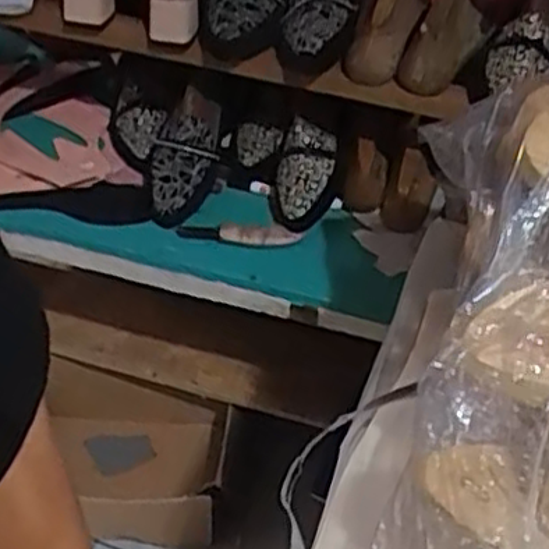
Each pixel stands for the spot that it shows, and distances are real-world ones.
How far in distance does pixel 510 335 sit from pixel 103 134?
87.3 centimetres

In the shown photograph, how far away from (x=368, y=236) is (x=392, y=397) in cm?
41.8

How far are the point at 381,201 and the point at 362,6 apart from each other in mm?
236

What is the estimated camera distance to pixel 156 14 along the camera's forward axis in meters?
0.940

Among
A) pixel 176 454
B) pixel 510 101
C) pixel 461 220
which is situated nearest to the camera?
pixel 510 101

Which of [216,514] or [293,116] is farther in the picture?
[216,514]

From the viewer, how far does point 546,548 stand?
1.330 feet

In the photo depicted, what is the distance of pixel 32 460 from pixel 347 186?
857 millimetres

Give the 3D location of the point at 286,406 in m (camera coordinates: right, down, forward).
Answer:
(0.019, 0.214, 1.385)

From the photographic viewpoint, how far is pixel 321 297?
3.198 feet

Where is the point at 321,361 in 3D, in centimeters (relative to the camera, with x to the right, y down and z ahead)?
(7.4, 13.9, 135.9)

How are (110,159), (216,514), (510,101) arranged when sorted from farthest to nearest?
(216,514) → (110,159) → (510,101)

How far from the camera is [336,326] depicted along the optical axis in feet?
3.258

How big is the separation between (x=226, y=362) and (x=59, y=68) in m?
0.530

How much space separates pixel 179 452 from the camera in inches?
62.14

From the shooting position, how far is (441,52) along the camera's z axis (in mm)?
923

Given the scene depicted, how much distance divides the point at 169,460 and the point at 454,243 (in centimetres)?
91.3

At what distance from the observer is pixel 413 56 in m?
0.947

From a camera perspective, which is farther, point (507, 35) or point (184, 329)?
point (184, 329)

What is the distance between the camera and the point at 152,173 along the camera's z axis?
3.514 ft

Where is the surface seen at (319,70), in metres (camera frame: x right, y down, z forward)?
(0.050, -0.223, 0.942)

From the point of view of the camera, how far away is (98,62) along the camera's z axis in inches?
51.60

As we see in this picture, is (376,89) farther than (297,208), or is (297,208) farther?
(297,208)
